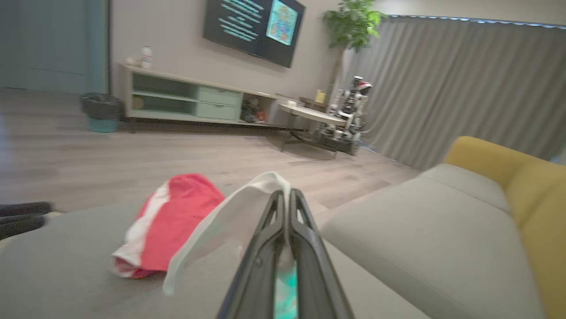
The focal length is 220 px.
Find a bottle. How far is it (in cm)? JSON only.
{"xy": [146, 51], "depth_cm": 174.7}
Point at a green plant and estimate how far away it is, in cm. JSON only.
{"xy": [352, 22], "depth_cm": 294.3}
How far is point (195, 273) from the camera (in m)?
0.324
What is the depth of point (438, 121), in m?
3.132
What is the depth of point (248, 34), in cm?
233.5
